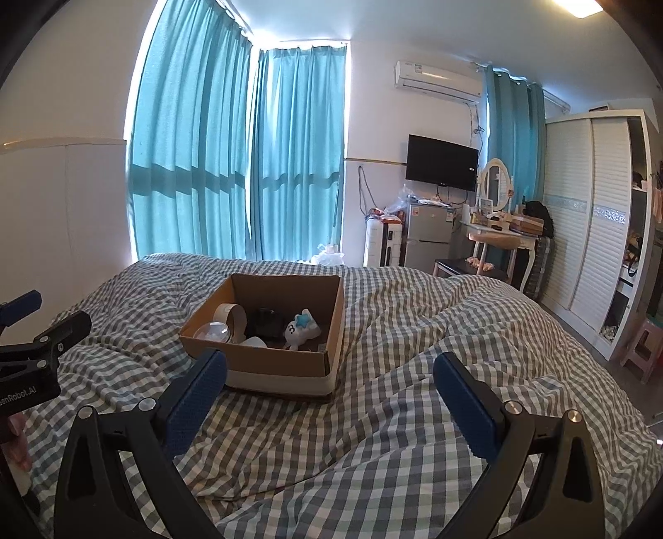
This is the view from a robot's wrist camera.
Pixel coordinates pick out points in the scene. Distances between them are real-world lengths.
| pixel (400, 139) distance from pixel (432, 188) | 0.56 metres |
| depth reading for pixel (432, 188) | 2.19 metres |
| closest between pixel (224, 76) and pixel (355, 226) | pixel (224, 76) |
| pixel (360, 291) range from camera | 0.61 metres |
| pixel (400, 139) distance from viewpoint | 2.07 metres |
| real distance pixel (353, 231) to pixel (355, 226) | 0.06 metres |
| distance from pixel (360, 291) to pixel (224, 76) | 1.97 metres |
